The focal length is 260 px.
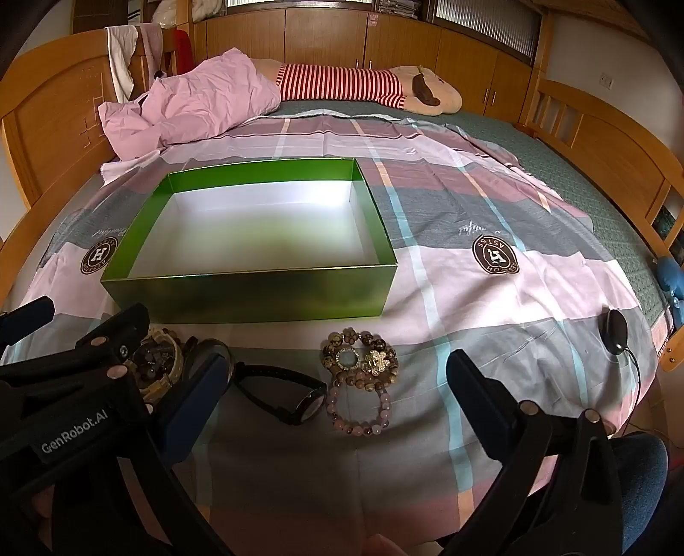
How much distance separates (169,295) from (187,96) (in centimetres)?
64.2

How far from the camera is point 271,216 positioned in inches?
13.63

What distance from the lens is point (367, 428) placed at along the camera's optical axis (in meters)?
0.183

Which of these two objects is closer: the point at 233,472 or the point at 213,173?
the point at 233,472

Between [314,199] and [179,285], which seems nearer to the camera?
[179,285]

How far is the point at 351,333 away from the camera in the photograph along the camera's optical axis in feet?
0.773

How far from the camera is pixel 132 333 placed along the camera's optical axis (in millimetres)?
85

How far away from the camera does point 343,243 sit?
0.319m

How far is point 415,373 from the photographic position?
0.215m

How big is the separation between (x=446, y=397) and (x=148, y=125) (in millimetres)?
786

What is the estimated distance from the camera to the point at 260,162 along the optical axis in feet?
1.025

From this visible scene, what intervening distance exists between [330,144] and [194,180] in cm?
33.3

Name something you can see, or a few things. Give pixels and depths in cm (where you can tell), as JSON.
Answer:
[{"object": "black watch", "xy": [282, 394], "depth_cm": 19.9}, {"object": "cord", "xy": [616, 332]}, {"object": "open green box", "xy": [252, 295], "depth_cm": 20.6}, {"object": "cream watch", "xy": [160, 364], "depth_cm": 19.0}, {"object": "pink bead bracelet", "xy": [361, 411]}, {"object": "gold flower brooch", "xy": [359, 355], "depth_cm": 22.6}]

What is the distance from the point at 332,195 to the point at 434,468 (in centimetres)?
35.1

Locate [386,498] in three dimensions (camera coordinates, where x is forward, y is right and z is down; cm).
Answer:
(14.3, 3.6, 16.5)

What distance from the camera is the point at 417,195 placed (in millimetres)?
408

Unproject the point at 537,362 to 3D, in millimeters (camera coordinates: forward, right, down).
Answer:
(220, 222, 93)

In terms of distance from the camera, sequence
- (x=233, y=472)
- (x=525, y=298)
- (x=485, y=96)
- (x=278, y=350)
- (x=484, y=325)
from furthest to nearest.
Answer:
(x=485, y=96)
(x=525, y=298)
(x=484, y=325)
(x=278, y=350)
(x=233, y=472)
